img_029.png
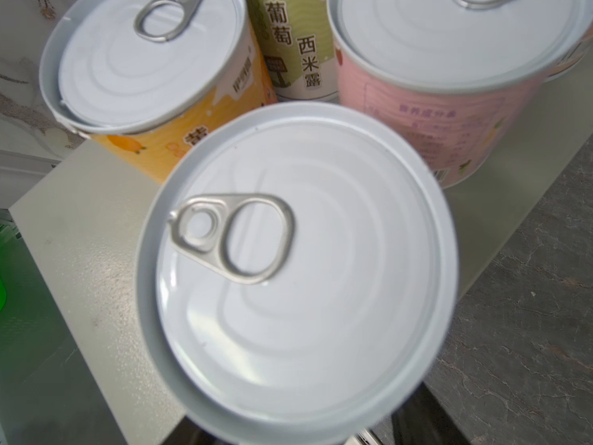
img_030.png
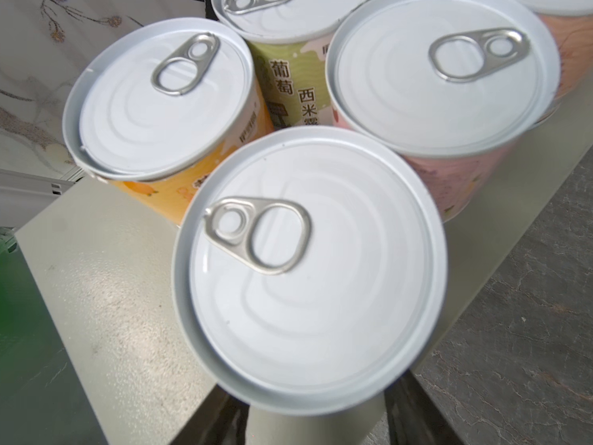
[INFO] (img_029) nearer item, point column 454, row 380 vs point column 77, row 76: Point column 77, row 76.
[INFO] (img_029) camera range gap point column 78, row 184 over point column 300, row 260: 10.2 cm.
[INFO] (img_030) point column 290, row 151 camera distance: 8.9 cm.
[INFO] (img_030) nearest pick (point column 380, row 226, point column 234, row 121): Point column 380, row 226.
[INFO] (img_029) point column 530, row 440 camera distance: 34.6 cm.
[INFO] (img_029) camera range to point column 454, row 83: 6.9 cm.
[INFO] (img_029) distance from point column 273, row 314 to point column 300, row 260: 1.3 cm.
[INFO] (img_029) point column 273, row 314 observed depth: 6.1 cm.
